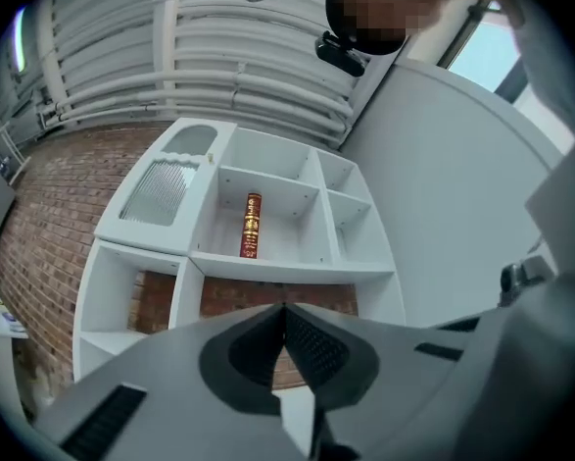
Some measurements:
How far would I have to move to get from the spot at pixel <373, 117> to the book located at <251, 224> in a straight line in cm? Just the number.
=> 141.8
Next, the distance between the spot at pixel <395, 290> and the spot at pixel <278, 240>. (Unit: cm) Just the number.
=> 52.2
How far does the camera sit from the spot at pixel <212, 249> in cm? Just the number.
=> 54.6
